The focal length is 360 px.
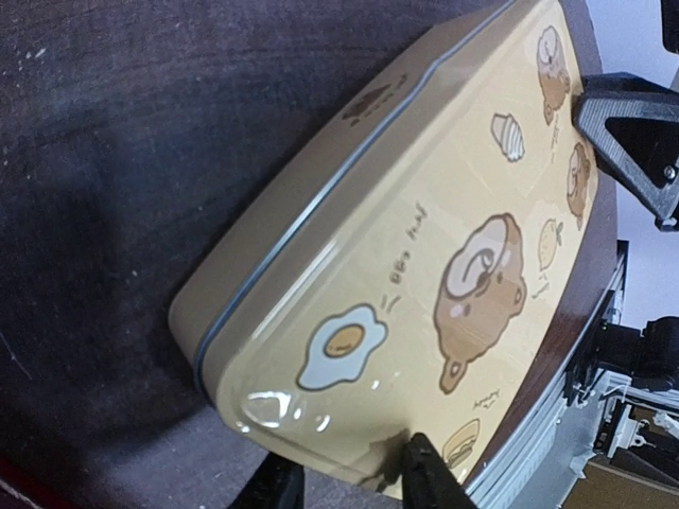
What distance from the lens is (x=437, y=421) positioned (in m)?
0.10

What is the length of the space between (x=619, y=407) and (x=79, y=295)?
136.3 centimetres

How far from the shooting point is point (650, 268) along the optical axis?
0.47 m

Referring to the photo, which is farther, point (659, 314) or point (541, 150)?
point (659, 314)

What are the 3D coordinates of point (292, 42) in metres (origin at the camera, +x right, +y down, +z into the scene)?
(-0.020, -0.077, 0.107)

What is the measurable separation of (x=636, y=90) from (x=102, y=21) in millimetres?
250

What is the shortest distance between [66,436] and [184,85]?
113 millimetres

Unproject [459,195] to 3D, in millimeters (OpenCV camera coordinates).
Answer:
(28, -17, 86)

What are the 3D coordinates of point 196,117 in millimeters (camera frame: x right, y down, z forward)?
(-45, -44, 93)

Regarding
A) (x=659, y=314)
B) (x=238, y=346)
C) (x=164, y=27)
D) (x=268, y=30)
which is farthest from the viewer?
(x=659, y=314)

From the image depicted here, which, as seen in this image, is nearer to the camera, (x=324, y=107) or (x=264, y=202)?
(x=264, y=202)

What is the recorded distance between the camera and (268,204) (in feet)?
0.30

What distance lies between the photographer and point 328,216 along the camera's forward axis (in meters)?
0.07

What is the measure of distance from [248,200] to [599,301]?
0.49 m

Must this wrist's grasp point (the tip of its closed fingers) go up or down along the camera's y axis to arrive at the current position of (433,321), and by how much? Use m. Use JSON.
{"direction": "up", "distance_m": 0.039}

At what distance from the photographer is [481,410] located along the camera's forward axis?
0.11 meters

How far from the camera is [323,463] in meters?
0.07

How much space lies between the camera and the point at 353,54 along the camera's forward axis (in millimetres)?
123

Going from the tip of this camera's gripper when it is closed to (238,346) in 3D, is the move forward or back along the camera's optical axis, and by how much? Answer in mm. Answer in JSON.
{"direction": "back", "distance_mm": 32}

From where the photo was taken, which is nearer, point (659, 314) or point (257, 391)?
point (257, 391)

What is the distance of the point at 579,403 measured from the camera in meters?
0.41

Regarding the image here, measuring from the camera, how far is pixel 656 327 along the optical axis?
0.33m

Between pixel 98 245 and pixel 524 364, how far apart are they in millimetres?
150

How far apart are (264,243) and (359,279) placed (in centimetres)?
2.2

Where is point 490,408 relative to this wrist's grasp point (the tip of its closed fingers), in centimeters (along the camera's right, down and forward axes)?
(5.0, -0.1, 2.2)

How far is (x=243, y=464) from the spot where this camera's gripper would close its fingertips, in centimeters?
5.2

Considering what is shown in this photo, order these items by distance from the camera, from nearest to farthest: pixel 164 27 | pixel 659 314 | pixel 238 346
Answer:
pixel 238 346, pixel 164 27, pixel 659 314
